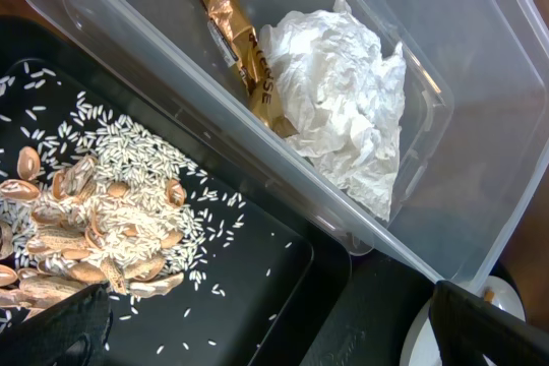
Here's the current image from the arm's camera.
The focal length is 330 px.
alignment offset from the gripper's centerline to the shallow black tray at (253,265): 1.5 cm left / 10.3 cm down.
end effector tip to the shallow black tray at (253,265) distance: 17.3 cm.
